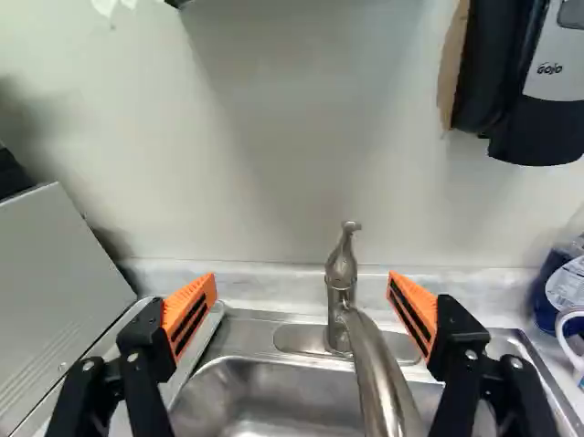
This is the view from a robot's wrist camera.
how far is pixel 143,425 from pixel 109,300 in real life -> ~513 mm
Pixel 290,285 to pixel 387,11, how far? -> About 441 mm.
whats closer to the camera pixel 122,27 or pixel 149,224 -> pixel 122,27
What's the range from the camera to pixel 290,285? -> Somewhere near 451 mm.
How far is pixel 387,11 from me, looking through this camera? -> 248 mm.
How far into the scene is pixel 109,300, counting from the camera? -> Depth: 459 mm.
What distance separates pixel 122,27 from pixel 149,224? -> 337 mm or so.
